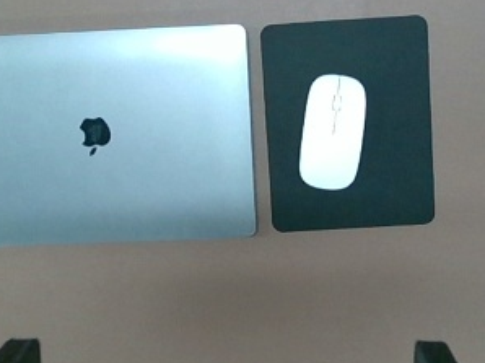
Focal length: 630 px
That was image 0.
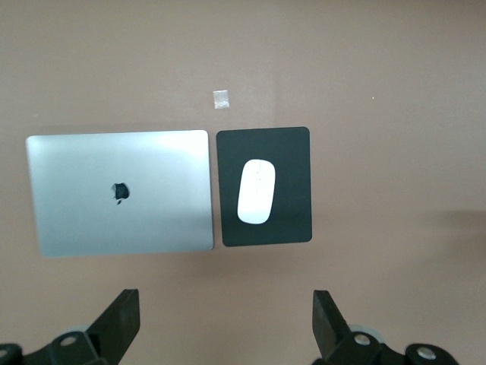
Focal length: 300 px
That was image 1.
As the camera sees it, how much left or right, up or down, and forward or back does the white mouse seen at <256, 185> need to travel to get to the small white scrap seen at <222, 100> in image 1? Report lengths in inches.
2.4 in left, 5.7 in up and 0.7 in back

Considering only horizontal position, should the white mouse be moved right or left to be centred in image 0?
Left

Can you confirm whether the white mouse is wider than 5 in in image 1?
No

